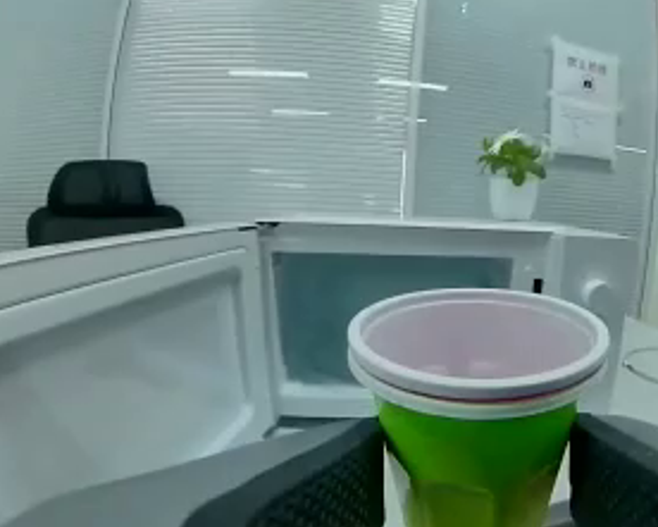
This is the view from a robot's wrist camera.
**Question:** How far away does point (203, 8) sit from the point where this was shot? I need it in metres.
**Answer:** 1.210 m or so.

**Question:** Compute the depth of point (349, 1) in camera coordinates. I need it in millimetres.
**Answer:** That's 1152 mm.

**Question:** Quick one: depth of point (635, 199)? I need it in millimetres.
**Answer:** The camera is 1154 mm from point (635, 199).

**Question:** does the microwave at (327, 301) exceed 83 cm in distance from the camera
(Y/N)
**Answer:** N.

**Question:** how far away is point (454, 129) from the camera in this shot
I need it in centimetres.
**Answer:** Estimated at 119.9 cm.

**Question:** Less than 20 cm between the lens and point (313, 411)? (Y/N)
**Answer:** N.

